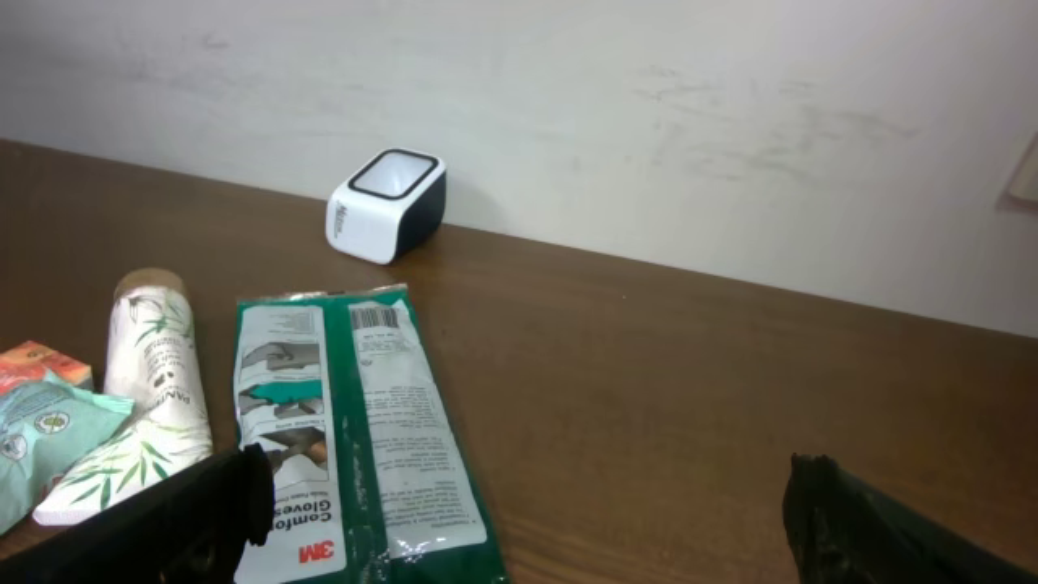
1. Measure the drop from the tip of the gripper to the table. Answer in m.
0.176
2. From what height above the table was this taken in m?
0.252
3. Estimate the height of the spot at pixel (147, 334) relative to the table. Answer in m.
0.042
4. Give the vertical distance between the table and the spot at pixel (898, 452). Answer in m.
0.000
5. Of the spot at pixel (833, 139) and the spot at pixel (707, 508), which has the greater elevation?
spot at pixel (833, 139)
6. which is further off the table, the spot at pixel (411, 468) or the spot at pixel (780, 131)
spot at pixel (780, 131)
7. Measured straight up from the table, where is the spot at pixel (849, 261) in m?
0.046
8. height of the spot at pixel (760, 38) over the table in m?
0.247
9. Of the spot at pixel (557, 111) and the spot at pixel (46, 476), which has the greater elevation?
spot at pixel (557, 111)
